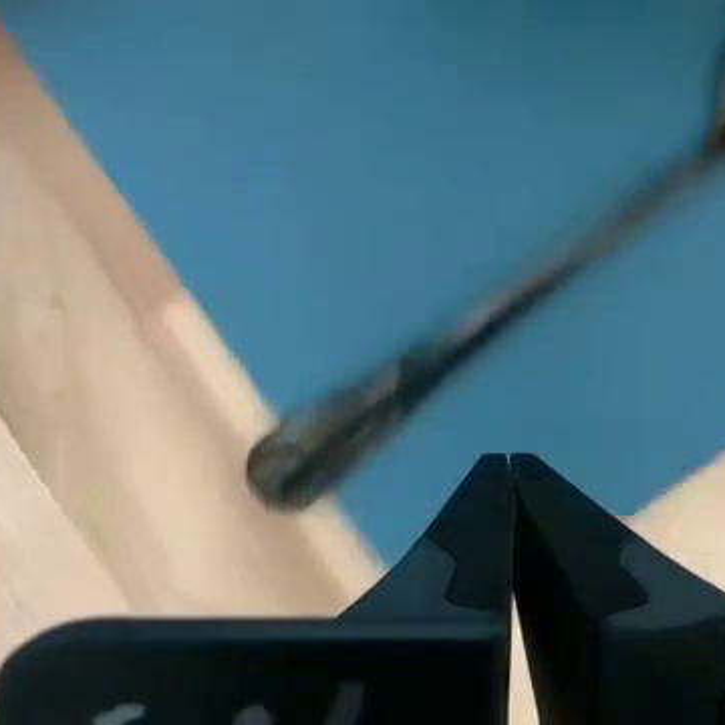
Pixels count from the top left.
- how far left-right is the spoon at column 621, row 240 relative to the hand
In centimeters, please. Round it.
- 3 cm to the right
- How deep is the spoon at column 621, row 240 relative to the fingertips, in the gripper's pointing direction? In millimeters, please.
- 53 mm
